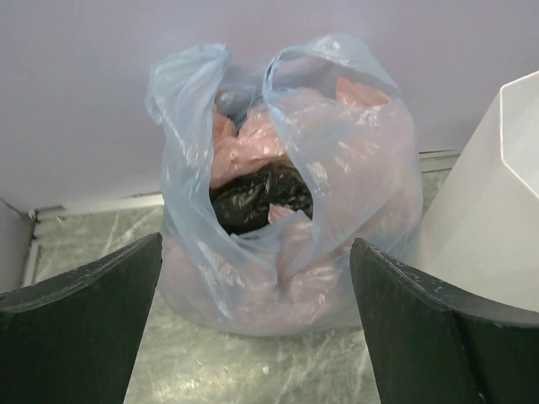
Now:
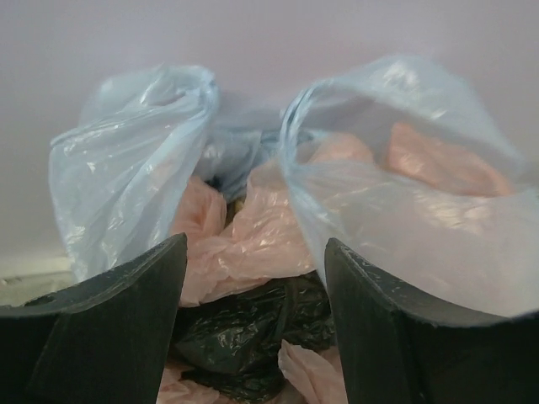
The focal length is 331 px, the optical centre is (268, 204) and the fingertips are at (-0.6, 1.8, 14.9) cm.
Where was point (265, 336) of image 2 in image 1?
[258, 199]
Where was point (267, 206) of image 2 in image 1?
[257, 120]
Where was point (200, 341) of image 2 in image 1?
[221, 203]
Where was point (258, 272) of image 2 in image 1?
[253, 154]
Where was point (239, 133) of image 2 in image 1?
[242, 86]
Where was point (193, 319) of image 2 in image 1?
[217, 193]
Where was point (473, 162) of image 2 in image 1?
[380, 95]
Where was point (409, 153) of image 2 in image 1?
[347, 96]
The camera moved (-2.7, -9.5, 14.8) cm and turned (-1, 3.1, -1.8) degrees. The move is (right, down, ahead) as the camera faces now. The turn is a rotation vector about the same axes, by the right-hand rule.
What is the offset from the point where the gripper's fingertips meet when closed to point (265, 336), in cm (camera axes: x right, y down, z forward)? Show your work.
In image 1: (258, 199)
Lens distortion: small
Corrected for the turn = (258, 199) rotated by (1, -3.1, 1.8) degrees = (240, 193)
Disparity in y = 193 - 336 = -143 px
Pixels from centre = 193 - 204 = -11 px
Depth = (focal length * move down - pixels from centre * move ahead) / disparity = (331 * (-9.5) - (-11) * 14.8) / (-143) = (-3144.5 - (-162.8)) / (-143) = -2981.7 / (-143) = 20.9 cm
Right of the camera = (x - centre x) * depth / focal length = (265 - 268) * 20.9 / 331 = -0.2 cm
Down from the camera = (y - centre y) * depth / focal length = (336 - 204) * 20.9 / 331 = 8.3 cm
From the fingertips = (right, down, depth) - fingertips = (-0.2, 8.3, 20.9) - (-0.6, 1.8, 14.9) = (0.4, 6.5, 6.0) cm
If I closed now, would that point be between the fingertips? no
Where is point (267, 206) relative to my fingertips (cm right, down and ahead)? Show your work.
In image 1: (257, 120)
Lens distortion: small
Corrected for the turn = (257, 120) rotated by (1, -3.1, 1.8) degrees = (242, 113)
Disparity in y = 113 - 206 = -93 px
Pixels from centre = 113 - 204 = -91 px
Depth = (focal length * move down - pixels from centre * move ahead) / disparity = (331 * (-9.5) - (-91) * 14.8) / (-93) = (-3144.5 - (-1346.8)) / (-93) = -1797.7 / (-93) = 19.3 cm
Right of the camera = (x - centre x) * depth / focal length = (267 - 268) * 19.3 / 331 = -0.1 cm
Down from the camera = (y - centre y) * depth / focal length = (206 - 204) * 19.3 / 331 = 0.1 cm
From the fingertips = (right, down, depth) - fingertips = (-0.1, 0.1, 19.3) - (-0.6, 1.8, 14.9) = (0.5, -1.7, 4.4) cm
If I closed now, would that point be between the fingertips? no
